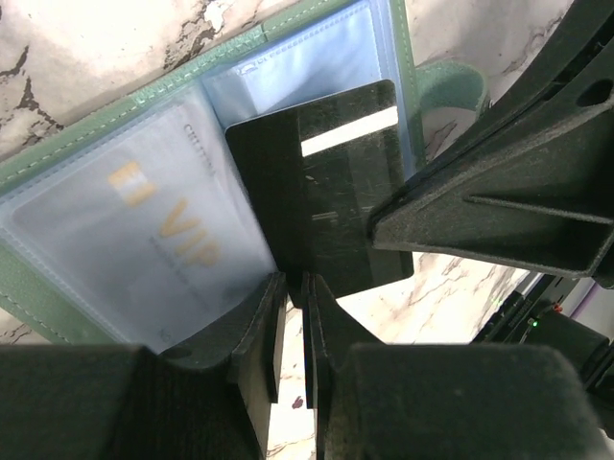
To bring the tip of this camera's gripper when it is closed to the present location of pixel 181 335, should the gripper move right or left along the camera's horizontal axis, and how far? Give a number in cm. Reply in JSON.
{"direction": "left", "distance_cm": 3.9}

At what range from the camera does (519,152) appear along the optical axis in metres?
0.119

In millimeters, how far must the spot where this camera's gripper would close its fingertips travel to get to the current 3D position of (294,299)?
13

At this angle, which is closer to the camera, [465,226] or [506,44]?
[465,226]

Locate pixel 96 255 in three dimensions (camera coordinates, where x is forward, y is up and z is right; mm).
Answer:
(110, -6, -63)

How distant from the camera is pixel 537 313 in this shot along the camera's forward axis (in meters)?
0.358

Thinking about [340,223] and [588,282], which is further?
[588,282]

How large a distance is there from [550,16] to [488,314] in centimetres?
22.7

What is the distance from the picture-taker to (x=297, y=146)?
0.120 meters

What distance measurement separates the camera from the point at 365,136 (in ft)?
0.402

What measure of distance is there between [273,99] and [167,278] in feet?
0.219

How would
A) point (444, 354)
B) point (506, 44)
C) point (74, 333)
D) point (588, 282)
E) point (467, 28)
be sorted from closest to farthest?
point (444, 354)
point (74, 333)
point (467, 28)
point (506, 44)
point (588, 282)

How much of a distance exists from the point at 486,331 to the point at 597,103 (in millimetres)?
272

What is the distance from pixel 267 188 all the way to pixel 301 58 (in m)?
0.042

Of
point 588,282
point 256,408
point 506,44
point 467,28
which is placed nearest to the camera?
point 256,408

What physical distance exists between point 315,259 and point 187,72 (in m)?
0.078

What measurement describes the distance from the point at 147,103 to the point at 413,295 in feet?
0.611

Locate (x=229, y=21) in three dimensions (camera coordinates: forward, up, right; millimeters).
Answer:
(109, 63, -24)

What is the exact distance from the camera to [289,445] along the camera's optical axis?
0.727 ft

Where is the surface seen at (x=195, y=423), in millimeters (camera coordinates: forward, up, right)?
(52, -27, -16)

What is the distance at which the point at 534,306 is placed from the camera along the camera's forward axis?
1.188 feet

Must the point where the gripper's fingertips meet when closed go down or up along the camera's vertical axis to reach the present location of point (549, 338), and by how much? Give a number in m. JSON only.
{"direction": "down", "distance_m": 0.077}

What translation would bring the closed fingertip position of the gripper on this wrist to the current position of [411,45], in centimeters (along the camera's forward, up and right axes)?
(0.3, 9.6, 4.8)

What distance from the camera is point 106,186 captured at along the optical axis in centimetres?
10.4

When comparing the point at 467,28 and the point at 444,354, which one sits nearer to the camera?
the point at 444,354

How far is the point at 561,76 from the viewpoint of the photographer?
12.1cm

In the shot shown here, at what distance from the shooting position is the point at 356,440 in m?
0.031
